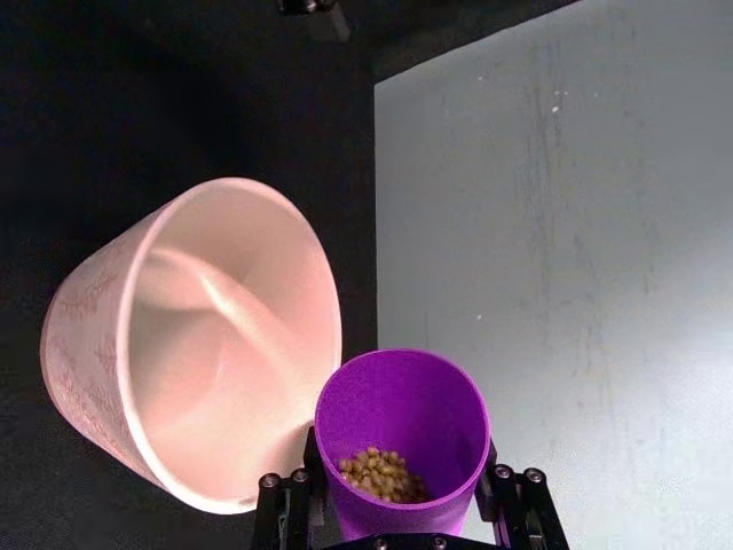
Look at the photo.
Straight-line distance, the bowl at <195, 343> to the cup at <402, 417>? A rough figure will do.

13cm.

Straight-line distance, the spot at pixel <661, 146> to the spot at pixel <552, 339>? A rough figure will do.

31cm.

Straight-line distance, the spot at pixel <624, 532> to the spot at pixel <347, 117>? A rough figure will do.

63cm.

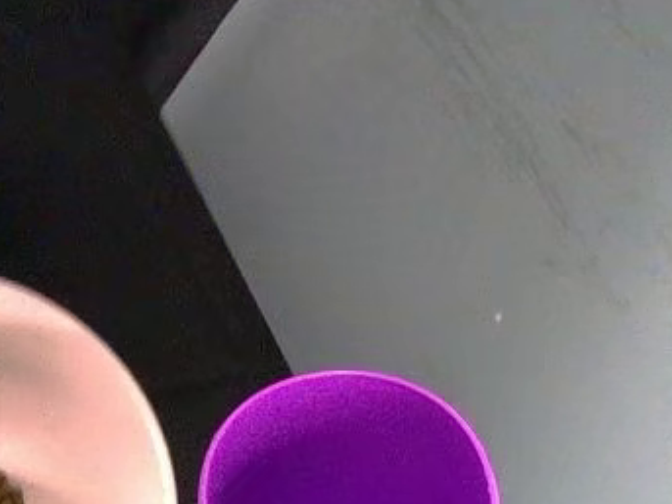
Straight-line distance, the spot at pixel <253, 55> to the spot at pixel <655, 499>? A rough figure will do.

61cm.

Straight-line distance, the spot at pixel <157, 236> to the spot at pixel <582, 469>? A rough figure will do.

44cm.

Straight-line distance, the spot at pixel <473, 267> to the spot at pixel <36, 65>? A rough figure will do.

44cm.

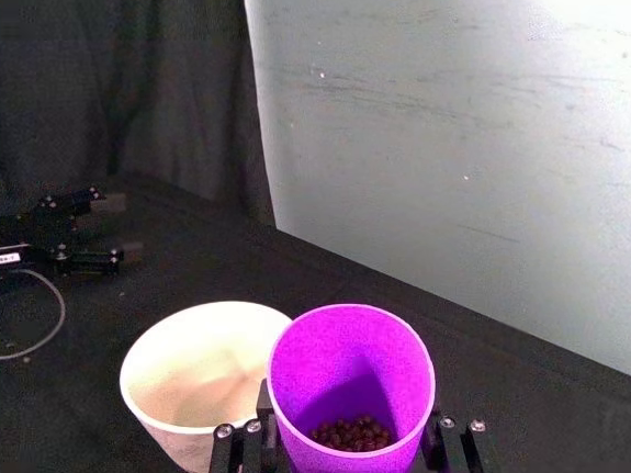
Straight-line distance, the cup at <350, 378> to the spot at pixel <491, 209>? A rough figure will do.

64cm.

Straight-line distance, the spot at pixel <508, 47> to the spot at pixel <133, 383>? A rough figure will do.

65cm.

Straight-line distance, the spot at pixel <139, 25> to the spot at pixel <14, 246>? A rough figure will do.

60cm.

